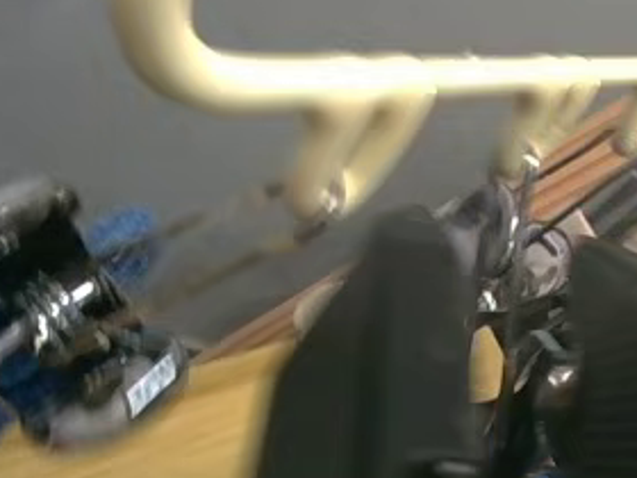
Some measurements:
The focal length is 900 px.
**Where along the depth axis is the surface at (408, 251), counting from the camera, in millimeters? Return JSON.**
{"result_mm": 86}

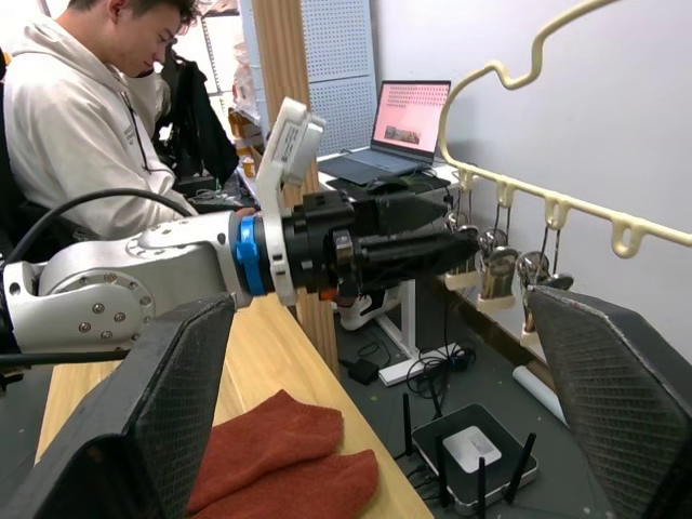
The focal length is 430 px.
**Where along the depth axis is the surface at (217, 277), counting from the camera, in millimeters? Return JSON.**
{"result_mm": 243}

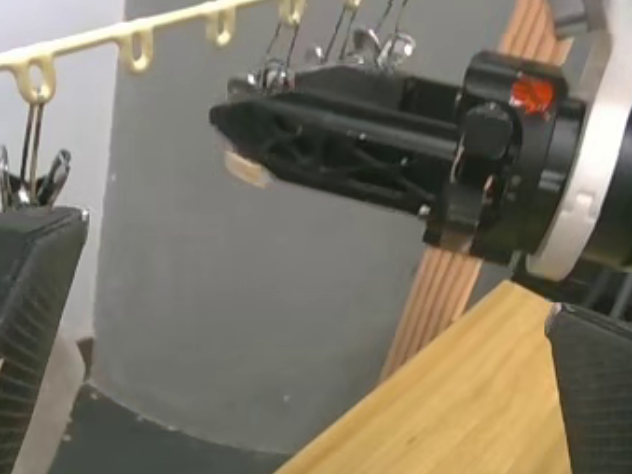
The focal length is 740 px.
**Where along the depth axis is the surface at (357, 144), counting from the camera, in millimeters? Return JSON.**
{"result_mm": 205}

